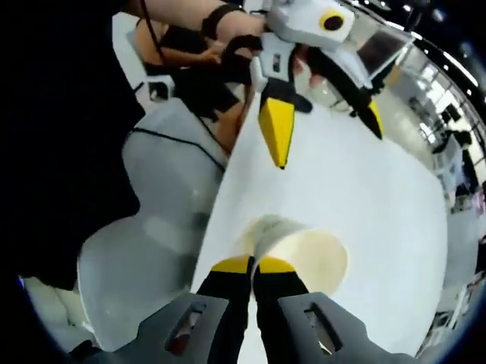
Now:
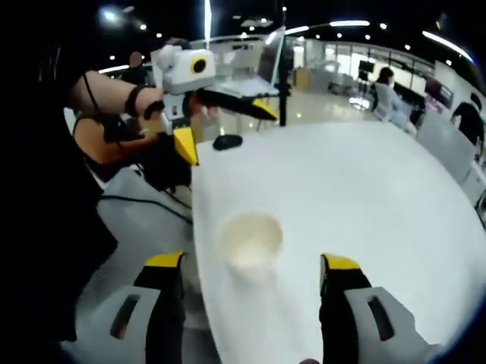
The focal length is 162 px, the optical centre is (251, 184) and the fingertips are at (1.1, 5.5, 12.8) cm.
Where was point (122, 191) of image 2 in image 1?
[163, 127]
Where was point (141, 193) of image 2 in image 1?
[184, 132]
